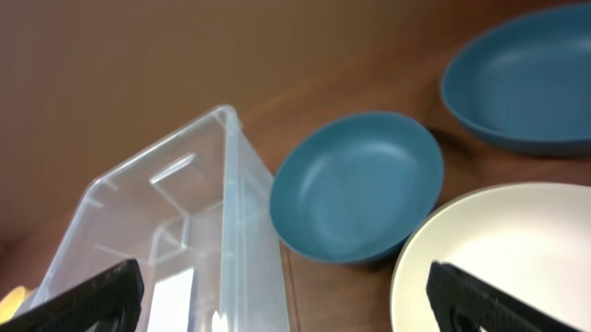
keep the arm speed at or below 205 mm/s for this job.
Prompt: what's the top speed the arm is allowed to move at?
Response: the arm can go up to 205 mm/s.

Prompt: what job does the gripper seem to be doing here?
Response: probably picking up or sorting dishes

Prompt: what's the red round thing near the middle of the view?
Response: it's blue, not red

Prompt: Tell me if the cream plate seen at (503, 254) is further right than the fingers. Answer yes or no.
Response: yes

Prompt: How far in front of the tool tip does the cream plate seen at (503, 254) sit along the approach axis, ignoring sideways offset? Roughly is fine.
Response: 131 millimeters

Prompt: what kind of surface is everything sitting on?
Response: it's all on a brown surface that looks like a wooden table.

